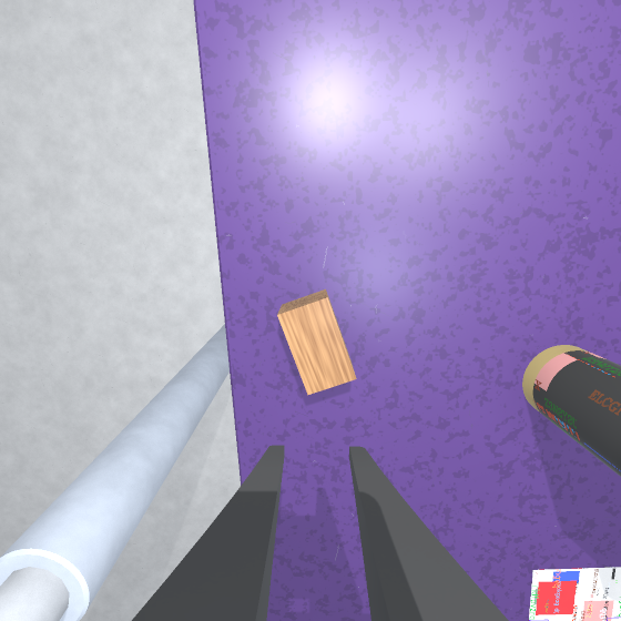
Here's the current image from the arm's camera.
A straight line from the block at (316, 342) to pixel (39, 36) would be 142 cm long.
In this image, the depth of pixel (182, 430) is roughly 57 cm.
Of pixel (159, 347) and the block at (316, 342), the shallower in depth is the block at (316, 342).
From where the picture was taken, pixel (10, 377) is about 131 cm away.
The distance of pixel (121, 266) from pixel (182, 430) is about 85 cm.
